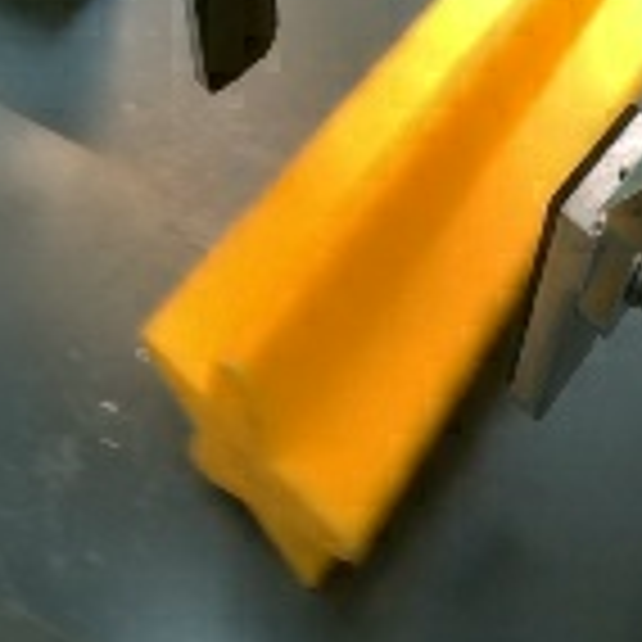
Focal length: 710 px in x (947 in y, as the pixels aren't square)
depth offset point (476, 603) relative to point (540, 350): 29 mm
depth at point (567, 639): 147 mm
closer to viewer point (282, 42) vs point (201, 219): Point (201, 219)
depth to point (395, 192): 138 mm
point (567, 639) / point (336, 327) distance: 72 mm
